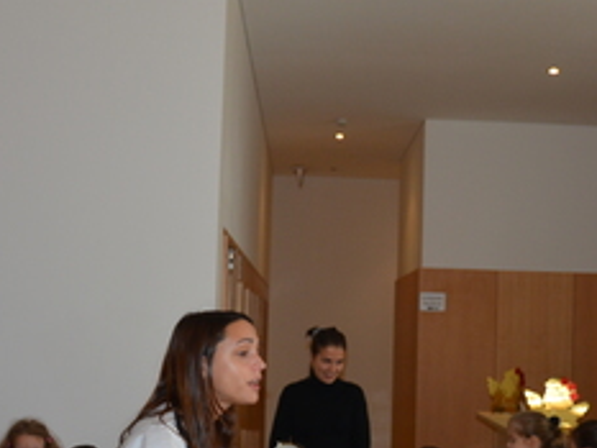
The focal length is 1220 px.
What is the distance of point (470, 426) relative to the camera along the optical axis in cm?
1061

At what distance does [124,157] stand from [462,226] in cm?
527

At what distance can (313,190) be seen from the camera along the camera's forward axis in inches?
607

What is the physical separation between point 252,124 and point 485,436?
11.6ft

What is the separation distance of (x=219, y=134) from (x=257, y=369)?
11.2 feet

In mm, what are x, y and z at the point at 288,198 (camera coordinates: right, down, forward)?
(-114, -315, 15403)

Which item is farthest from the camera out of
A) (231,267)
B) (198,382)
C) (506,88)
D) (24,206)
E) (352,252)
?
(352,252)

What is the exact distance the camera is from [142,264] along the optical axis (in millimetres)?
5943

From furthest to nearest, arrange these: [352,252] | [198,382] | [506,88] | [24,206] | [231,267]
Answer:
[352,252] → [506,88] → [231,267] → [24,206] → [198,382]

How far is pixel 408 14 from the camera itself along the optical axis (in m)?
7.21

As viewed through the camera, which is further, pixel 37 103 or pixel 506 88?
pixel 506 88

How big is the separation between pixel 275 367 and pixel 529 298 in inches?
197

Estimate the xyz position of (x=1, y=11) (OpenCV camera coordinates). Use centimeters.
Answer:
(-138, -100, 602)

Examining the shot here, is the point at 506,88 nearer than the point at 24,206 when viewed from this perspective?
No

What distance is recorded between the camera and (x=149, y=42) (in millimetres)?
6006

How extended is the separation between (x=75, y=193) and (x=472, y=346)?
549 cm

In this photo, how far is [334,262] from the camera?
15278mm

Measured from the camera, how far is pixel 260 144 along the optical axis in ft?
35.6

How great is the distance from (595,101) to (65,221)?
5.16 m

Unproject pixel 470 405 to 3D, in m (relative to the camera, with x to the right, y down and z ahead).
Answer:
(1.52, 1.62, 10.66)

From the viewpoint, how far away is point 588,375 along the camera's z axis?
34.7 ft

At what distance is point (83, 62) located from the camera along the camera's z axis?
601cm
